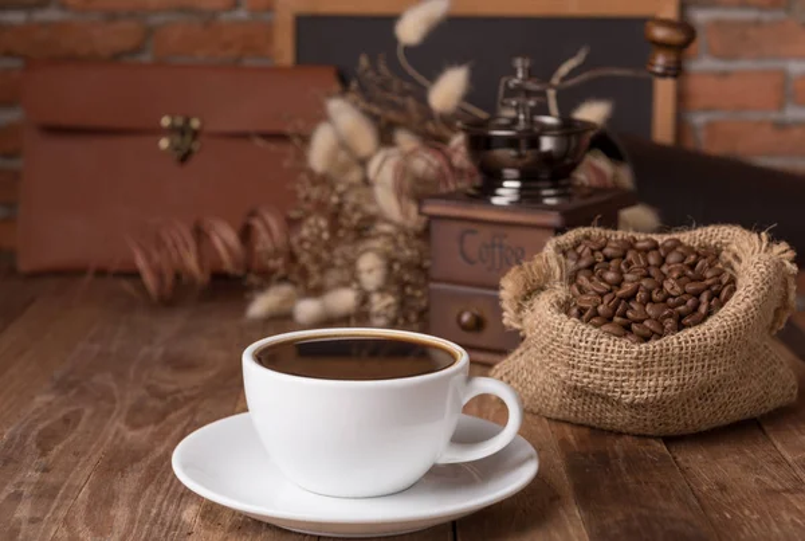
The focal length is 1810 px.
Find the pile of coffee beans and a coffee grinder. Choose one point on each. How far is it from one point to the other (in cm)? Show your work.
Pile of coffee beans: pixel (646, 286), depth ≈ 93.9 cm
Coffee grinder: pixel (521, 196), depth ≈ 106.1 cm
Difference across the image ≈ 7.7 cm
Depth difference = 106.1 - 93.9 = 12.2 cm
Distance = √(difference across the image² + depth difference²) = √(7.7² + 12.2²) = 14.4 cm
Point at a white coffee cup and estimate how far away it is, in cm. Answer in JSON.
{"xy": [366, 419], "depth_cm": 79.4}
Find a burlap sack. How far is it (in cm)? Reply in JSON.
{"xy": [656, 368], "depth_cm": 90.8}
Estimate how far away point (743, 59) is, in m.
1.453
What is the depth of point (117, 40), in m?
1.464
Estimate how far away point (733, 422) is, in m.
0.961
